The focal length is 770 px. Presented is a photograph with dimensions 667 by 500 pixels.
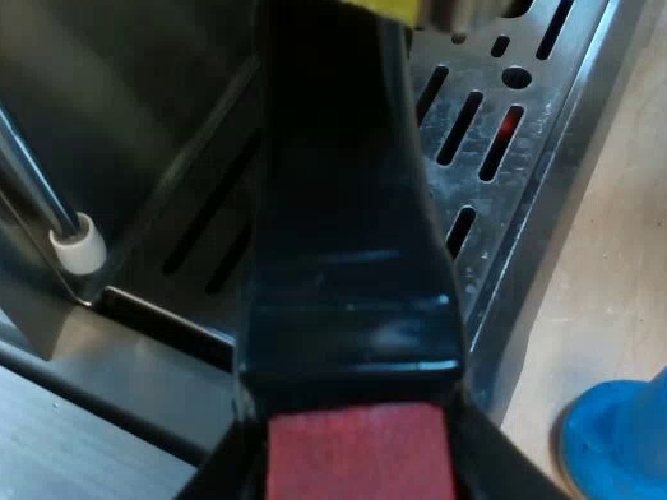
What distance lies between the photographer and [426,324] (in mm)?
82

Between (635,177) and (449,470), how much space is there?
29.3 cm

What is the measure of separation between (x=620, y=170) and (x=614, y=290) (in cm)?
6.1

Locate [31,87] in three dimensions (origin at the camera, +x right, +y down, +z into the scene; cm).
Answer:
(-7.2, -3.9, 18.6)

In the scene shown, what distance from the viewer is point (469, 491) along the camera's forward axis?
0.075 m

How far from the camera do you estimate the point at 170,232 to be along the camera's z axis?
255mm

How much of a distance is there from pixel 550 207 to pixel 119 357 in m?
0.150

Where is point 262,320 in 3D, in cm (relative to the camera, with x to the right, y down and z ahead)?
(-0.8, 0.7, 8.1)

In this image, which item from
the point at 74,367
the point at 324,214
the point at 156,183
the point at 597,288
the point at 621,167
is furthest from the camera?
the point at 621,167

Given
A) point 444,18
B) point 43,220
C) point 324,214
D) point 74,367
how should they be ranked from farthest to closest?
point 74,367, point 43,220, point 324,214, point 444,18

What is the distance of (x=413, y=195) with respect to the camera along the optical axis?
0.092 meters

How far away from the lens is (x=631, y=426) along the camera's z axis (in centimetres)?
24.3

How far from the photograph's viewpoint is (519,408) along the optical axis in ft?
0.936

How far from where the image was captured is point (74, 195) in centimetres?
21.7

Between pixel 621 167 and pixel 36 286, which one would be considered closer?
pixel 36 286

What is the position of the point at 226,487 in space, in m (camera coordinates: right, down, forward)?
(-0.010, 0.023, 0.074)

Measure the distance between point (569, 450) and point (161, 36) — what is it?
0.626 feet

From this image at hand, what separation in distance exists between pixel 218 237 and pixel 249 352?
17.7 cm

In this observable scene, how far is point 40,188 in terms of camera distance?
19.4cm

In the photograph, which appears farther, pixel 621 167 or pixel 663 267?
pixel 621 167

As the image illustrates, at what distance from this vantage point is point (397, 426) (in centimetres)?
8.0

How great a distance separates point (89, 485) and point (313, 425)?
16.1cm

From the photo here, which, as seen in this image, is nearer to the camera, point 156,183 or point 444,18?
point 444,18
